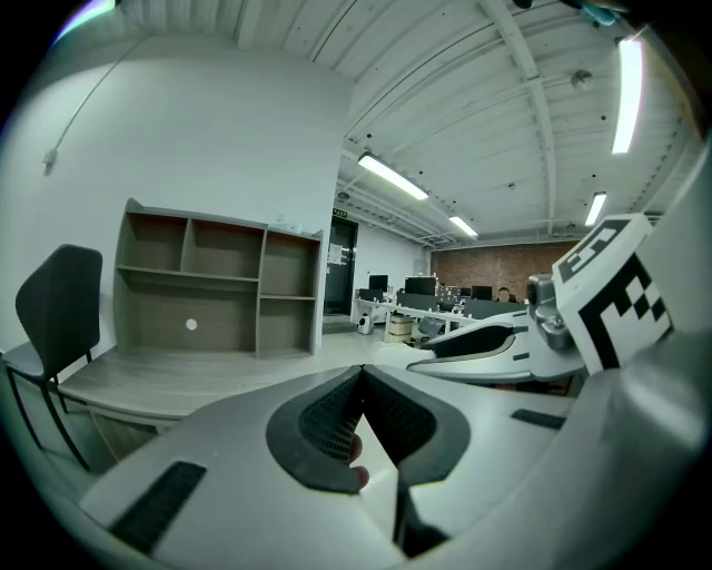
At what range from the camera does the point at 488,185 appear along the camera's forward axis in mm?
2111

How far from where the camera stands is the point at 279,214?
708 mm

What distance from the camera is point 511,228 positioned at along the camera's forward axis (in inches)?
130.19

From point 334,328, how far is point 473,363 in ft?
12.13

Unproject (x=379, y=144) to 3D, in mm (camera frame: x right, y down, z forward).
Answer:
(291, -1791, 1796)

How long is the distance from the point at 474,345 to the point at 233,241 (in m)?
0.89

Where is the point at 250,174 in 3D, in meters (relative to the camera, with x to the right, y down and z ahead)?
(-0.523, -0.536, 0.662)

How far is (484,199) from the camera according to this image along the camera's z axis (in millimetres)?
2538

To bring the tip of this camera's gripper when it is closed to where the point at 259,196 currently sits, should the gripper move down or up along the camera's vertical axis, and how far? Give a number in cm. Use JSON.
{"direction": "up", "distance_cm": 47.6}

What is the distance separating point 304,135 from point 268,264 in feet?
2.62

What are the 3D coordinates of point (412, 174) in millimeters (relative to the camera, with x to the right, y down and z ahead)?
(870, -1728, 2328)

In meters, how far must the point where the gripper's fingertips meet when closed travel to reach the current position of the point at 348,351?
2.76

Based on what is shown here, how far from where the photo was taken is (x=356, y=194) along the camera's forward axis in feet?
9.24

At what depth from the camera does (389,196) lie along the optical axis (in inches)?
118.88

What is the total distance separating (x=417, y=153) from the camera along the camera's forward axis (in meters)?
1.85

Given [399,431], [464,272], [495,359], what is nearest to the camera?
[399,431]

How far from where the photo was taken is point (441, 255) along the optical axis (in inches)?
200.12

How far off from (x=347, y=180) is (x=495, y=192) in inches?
101.50

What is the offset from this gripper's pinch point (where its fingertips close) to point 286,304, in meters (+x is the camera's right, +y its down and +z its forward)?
(-0.365, 0.055, 0.698)

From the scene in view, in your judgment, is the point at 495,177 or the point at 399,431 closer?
the point at 399,431

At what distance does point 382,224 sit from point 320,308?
3.62 metres

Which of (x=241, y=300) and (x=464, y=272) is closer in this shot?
(x=241, y=300)

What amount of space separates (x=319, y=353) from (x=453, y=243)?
525.5 centimetres

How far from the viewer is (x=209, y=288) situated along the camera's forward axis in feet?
1.97

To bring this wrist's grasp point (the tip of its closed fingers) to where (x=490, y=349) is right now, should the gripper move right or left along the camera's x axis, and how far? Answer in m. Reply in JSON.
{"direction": "right", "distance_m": 0.113}

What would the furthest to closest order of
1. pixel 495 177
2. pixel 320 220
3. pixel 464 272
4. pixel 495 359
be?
pixel 464 272 > pixel 495 177 > pixel 320 220 > pixel 495 359

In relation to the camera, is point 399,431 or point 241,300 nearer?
point 399,431
